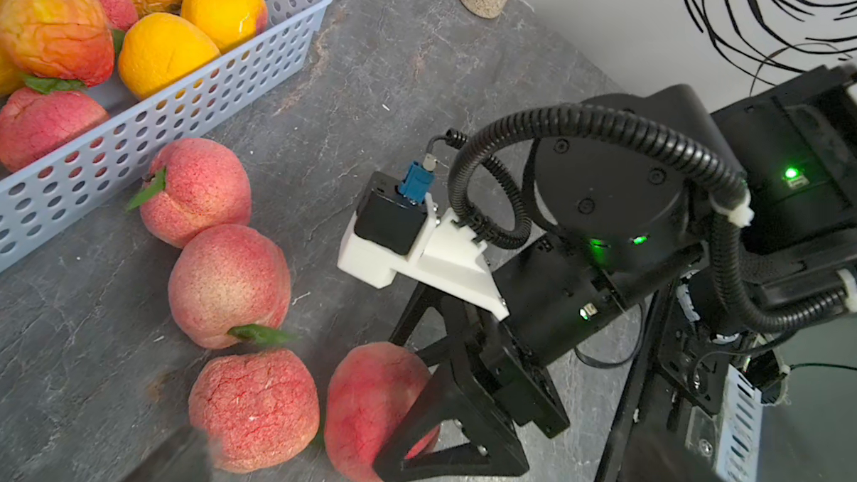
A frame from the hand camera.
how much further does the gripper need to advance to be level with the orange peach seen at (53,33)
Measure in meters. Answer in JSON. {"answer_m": 0.222}
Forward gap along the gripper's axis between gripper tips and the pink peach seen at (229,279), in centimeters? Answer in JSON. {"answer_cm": 14.9}
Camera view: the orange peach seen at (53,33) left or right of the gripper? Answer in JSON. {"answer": "left"}
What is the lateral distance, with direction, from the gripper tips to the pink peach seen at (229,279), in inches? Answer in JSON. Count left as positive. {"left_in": 4.1}
